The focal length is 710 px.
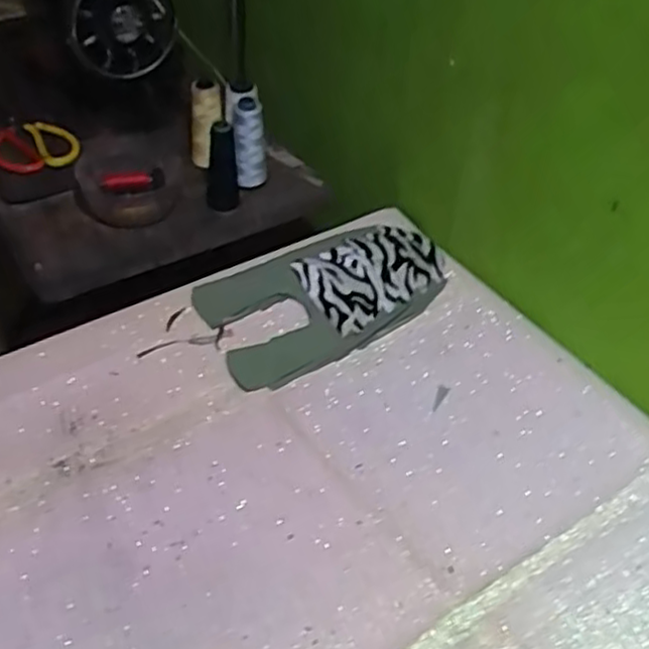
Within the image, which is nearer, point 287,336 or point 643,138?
point 643,138

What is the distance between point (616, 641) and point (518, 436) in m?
0.188

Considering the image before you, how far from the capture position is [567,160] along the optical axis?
67.0 centimetres

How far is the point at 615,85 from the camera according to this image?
23.44 inches

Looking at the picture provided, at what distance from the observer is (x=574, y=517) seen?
60.5 centimetres

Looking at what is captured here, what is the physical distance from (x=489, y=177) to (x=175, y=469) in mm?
444

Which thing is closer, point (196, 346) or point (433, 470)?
point (433, 470)

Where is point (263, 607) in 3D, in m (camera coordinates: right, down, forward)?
(-0.046, 0.210, 0.533)

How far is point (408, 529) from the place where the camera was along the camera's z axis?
0.585 meters

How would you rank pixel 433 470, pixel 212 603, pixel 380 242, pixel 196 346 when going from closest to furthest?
pixel 212 603 → pixel 433 470 → pixel 196 346 → pixel 380 242

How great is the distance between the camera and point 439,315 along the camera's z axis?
0.769 m

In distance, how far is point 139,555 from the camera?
0.556 metres

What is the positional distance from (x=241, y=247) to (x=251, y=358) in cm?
19.2

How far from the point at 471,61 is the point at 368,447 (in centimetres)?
39.9

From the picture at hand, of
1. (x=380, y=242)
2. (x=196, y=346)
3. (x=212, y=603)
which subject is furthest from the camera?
(x=380, y=242)

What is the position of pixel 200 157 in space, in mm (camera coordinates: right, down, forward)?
(-165, -222, 936)

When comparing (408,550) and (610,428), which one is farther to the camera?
(610,428)

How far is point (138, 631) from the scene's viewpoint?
0.518m

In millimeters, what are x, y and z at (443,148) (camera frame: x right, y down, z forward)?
(133, -196, 792)

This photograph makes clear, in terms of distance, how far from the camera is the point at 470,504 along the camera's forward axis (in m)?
0.606

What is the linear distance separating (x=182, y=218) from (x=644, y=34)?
1.742ft

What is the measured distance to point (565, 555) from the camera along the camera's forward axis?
1.898 feet

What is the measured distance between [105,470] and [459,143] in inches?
19.33
